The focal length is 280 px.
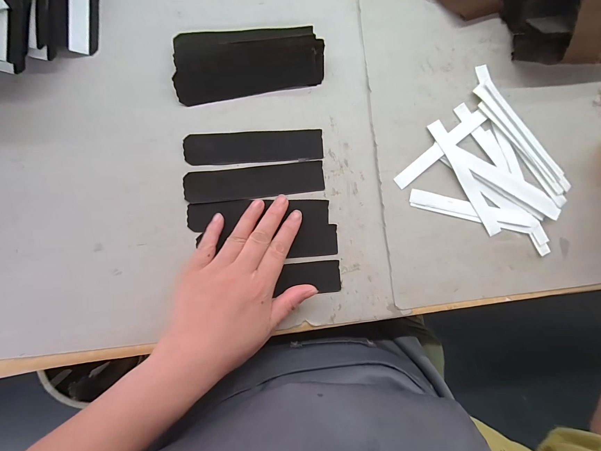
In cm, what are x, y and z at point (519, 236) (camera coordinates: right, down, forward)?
(24.5, 1.3, 31.1)

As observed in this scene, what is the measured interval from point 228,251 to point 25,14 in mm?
269

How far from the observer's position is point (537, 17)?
30.0 centimetres

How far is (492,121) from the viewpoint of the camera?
12.52 inches

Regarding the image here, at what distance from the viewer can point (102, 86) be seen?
278 mm

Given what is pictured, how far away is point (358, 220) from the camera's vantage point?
0.295 meters

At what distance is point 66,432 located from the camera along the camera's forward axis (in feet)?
0.696

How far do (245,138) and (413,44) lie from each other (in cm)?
22.1

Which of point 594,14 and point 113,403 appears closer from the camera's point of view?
point 113,403

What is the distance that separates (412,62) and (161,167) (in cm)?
29.5

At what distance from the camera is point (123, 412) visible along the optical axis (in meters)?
0.208

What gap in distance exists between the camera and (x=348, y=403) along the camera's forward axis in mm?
194

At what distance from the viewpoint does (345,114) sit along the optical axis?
303 mm

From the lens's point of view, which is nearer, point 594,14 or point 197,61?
point 197,61

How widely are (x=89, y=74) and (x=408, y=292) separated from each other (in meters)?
0.391

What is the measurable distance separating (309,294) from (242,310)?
0.061 m

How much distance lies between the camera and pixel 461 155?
0.307 metres

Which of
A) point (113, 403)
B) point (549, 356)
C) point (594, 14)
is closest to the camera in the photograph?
point (113, 403)

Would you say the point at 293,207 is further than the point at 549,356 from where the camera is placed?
No

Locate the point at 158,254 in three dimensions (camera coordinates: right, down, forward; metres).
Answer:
(-0.138, 0.028, 0.270)

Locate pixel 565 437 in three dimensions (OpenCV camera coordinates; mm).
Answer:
(265, 213, 279)

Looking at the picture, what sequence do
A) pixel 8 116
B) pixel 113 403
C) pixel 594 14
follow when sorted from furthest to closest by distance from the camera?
pixel 594 14, pixel 8 116, pixel 113 403

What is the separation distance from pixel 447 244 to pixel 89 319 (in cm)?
36.6
